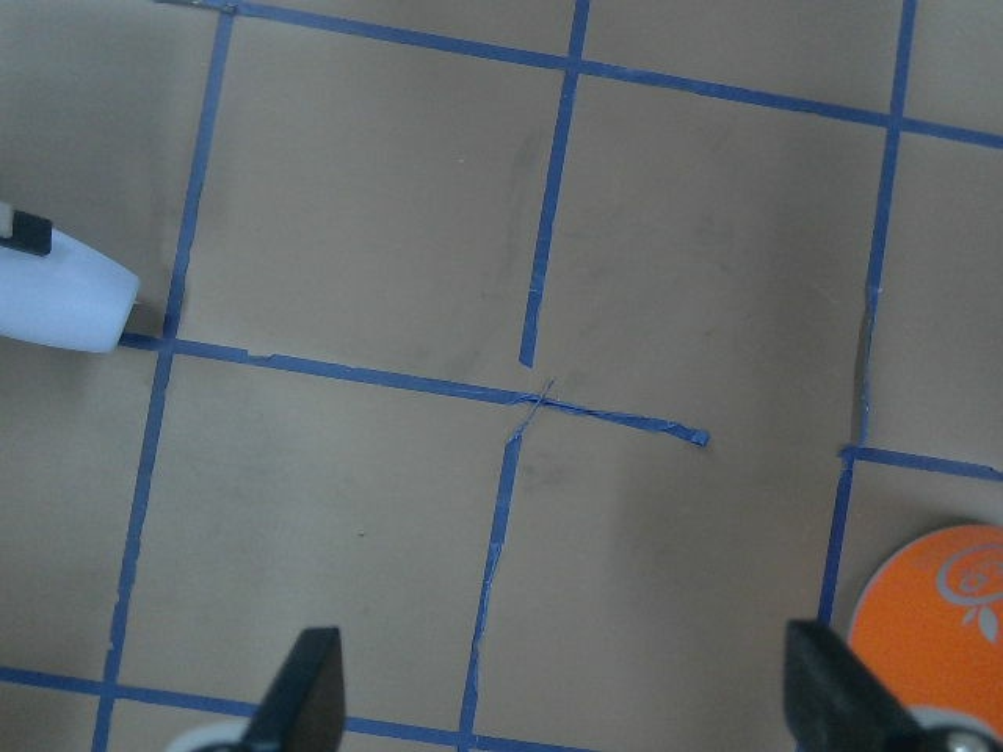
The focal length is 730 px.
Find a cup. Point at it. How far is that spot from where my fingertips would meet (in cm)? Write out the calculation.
Where the fingertips would meet: pixel (558, 638), depth ≈ 16.0 cm
Cup: pixel (65, 298), depth ≈ 43.9 cm
Ahead = object depth − fingertip depth = 43.9 − 16.0 = 27.9 cm
Right of the fingertips ≈ -27.7 cm
Down from the fingertips ≈ -10.5 cm
Total distance = √(ahead² + right² + down²) = √(27.9² + (-27.7)² + (-10.5)²) = 40.7 cm
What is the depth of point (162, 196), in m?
0.51
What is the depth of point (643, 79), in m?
0.52
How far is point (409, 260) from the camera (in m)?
0.52
